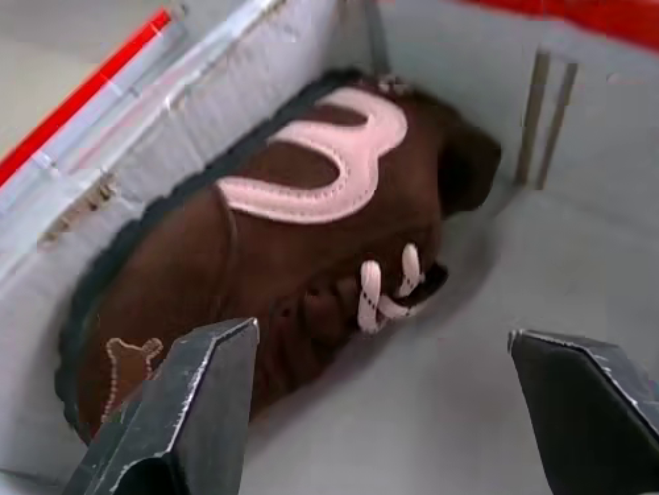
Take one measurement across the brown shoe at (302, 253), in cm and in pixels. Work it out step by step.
True size ≈ 16.8 cm
Edge pixels: (73, 421), (473, 128)
Size in the image = √((473 − 73)² + (421 − 128)²) = 496 px
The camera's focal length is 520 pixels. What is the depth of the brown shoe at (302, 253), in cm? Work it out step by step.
Depth = focal length × true size / size in the image = 520 × 16.8 / 496 = 17.6 cm
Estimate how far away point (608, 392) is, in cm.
7.0
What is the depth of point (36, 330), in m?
0.166
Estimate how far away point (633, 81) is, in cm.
15.9
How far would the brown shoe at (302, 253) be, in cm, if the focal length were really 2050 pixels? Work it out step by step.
Depth = focal length × true size / size in the image = 2050 × 16.8 / 496 = 69.4 cm
